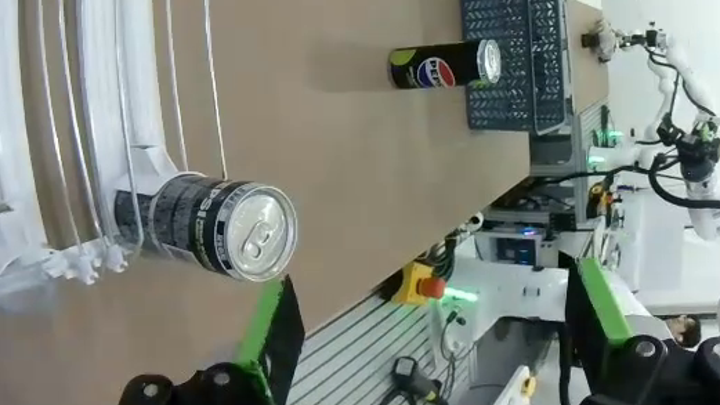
Q: Figure out the length of the can @ x=471, y=61. [cm] Return JSON.
A: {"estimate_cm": 14.8}
Q: 3 centimeters wide hole, the can @ x=471, y=61 pass or not
Return JSON.
A: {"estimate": false}
